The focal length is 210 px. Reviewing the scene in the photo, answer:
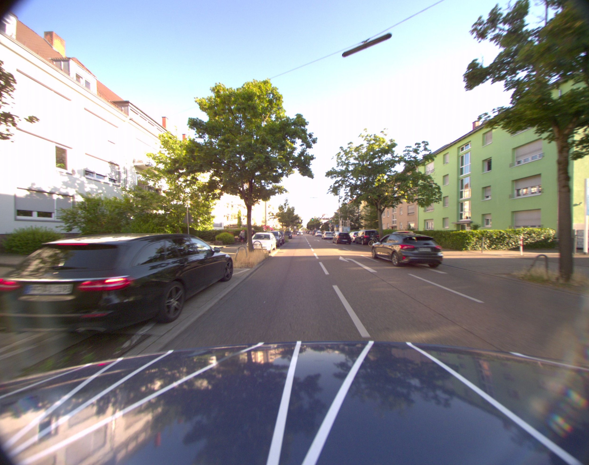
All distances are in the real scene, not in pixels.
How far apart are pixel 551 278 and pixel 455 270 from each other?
2930 millimetres

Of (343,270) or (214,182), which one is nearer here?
(343,270)

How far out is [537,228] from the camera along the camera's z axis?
1436 centimetres

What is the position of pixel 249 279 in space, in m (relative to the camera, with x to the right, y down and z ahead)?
(-1.59, 1.69, 7.64)

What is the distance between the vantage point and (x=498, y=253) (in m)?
13.0

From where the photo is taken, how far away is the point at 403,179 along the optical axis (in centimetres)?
1998

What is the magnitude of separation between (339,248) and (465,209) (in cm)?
1699

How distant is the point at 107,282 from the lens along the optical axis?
276cm

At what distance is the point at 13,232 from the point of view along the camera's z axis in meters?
10.9

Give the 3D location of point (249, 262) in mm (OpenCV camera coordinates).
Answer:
(-2105, 1427, 10131)

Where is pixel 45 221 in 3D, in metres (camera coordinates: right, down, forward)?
(-14.10, -0.63, 12.48)

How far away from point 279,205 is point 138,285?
30.2 metres

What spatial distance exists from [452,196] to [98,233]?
32775 mm

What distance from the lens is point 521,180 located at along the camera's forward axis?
17682 millimetres

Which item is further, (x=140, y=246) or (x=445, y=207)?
(x=445, y=207)

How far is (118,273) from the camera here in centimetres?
286

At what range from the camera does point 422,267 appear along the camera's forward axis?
7.75m

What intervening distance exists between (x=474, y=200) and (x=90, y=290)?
2949 centimetres

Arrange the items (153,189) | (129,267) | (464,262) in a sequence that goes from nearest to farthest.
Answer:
(129,267) → (464,262) → (153,189)

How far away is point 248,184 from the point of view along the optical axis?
12.5 metres

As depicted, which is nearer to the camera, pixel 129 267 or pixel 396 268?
pixel 129 267

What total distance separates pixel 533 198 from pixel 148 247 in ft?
82.5

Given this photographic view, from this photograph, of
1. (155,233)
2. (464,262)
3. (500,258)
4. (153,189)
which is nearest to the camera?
(464,262)
